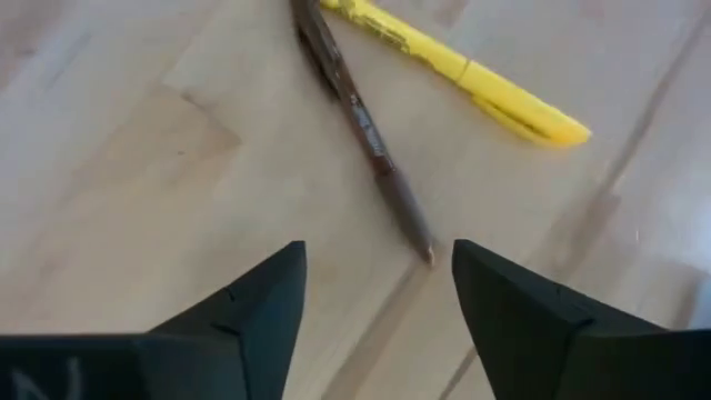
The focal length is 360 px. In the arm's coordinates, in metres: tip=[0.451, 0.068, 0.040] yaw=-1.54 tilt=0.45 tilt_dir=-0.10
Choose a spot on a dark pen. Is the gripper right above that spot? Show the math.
Dark pen: pixel (361, 122)
Where the gripper would land: (373, 253)
Offset right in the picture: about -0.005 m
Offset up in the picture: about 0.056 m
Picture right, in the arm's axes = (cos(yaw), sin(yaw)) = (cos(-1.54), sin(-1.54)) = (0.031, -1.000)
Picture up, in the arm's axes = (-sin(yaw), cos(yaw)) = (1.000, 0.031)
Move = offset right * picture right + offset up * picture up = -0.005 * (0.031, -1.000) + 0.056 * (1.000, 0.031) = (0.056, 0.007) m
Goal = tip + move = (0.451, 0.068) + (0.056, 0.007) = (0.507, 0.075) m
Distance to move = sqrt(0.056^2 + 0.007^2) = 0.056 m
Lined up (within 0.02 m)? 0.056 >= 0.02, so no
